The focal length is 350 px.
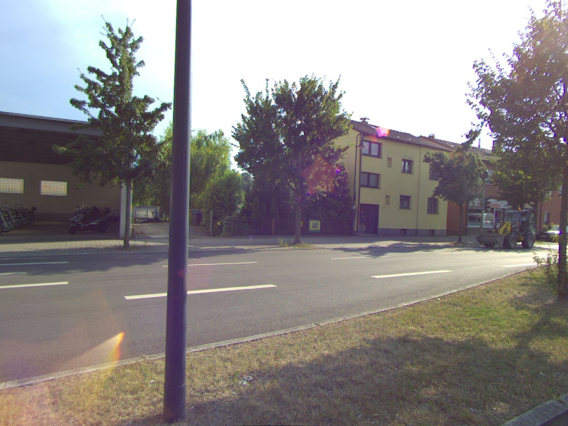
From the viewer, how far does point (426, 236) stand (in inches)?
992

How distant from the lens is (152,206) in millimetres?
24662

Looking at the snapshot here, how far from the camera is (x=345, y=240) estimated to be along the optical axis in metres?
19.7

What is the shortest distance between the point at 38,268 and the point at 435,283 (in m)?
9.41

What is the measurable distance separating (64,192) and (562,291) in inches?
1412

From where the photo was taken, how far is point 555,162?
5583 millimetres

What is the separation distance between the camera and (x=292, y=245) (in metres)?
16.3

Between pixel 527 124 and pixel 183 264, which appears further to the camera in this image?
pixel 183 264

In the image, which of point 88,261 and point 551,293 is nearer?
point 551,293

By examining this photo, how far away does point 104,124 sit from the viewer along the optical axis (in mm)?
13092

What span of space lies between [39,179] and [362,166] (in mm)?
28133

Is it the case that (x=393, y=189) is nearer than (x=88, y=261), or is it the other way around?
(x=88, y=261)

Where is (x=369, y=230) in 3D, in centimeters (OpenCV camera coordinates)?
(642, 127, 2640)

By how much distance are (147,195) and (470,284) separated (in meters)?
29.2

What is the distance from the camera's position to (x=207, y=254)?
12056 mm

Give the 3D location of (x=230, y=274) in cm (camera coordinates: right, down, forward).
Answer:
(-131, 143, 849)

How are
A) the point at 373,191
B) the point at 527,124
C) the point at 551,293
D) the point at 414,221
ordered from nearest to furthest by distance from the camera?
1. the point at 527,124
2. the point at 551,293
3. the point at 373,191
4. the point at 414,221

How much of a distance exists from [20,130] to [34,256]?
11.0m

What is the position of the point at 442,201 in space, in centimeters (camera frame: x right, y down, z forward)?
(1376, -93, 3060)

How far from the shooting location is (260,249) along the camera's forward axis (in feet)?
47.3

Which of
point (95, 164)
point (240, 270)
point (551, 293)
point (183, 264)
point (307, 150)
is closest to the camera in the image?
point (551, 293)

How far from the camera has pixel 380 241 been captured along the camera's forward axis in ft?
66.4

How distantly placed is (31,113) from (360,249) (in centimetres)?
1524
